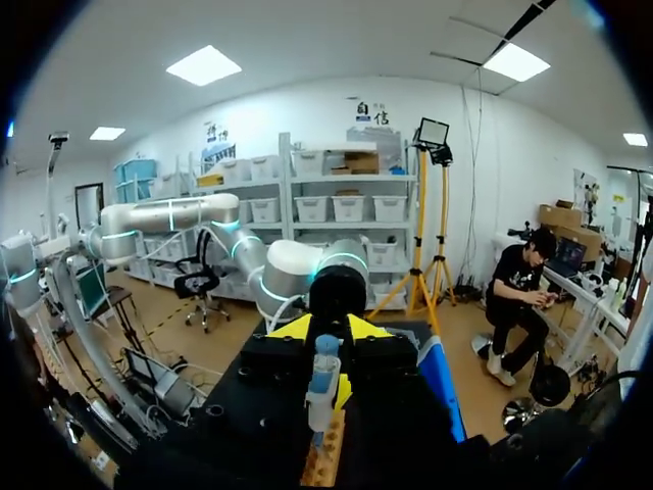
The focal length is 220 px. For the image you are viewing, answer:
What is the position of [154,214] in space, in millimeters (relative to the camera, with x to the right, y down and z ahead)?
(-531, -71, 486)

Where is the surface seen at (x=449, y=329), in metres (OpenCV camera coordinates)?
(1.133, 0.866, 1.697)

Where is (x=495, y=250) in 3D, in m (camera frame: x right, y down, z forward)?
(1.894, 0.141, 1.946)

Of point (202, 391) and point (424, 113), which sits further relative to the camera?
point (424, 113)

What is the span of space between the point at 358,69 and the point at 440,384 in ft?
8.584

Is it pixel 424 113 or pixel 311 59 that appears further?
pixel 424 113

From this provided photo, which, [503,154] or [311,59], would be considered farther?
[503,154]

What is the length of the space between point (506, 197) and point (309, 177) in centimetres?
242.8

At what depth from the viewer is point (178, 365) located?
1.185 m

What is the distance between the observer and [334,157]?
2145mm

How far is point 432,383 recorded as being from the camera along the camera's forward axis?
0.856ft

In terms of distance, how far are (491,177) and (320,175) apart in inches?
80.93

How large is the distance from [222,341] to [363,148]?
7.118 feet

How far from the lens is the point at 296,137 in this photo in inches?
87.99

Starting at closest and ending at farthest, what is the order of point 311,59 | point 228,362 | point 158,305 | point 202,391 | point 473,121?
point 202,391 < point 228,362 < point 311,59 < point 473,121 < point 158,305

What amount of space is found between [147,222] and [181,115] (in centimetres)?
318.6

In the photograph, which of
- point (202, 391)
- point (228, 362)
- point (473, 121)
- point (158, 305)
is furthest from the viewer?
point (158, 305)

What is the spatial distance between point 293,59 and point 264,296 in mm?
2244

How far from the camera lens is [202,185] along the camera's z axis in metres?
2.048

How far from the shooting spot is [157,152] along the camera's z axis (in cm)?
254.1

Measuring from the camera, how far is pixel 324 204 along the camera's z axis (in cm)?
187.4

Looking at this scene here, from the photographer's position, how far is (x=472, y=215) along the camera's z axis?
6.843 ft

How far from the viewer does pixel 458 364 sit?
1.249 metres
